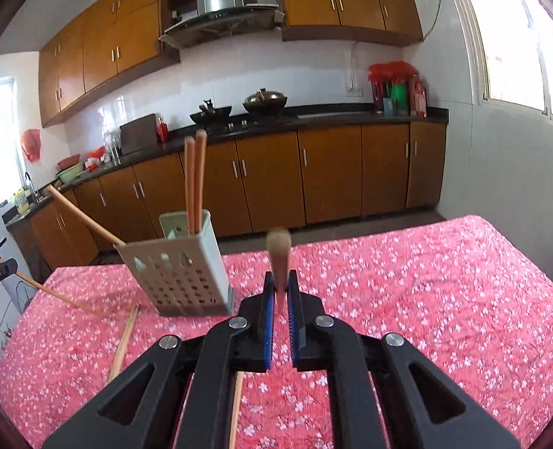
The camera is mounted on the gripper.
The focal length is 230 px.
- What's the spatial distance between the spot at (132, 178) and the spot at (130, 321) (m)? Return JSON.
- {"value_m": 1.40}
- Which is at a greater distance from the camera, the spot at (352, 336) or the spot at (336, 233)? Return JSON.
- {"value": "spot at (336, 233)"}
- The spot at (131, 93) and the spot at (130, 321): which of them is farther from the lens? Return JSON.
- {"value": "spot at (131, 93)"}
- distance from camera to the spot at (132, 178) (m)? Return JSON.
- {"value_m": 1.35}
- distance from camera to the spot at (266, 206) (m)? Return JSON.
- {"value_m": 1.51}
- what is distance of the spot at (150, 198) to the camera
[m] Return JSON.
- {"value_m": 1.43}
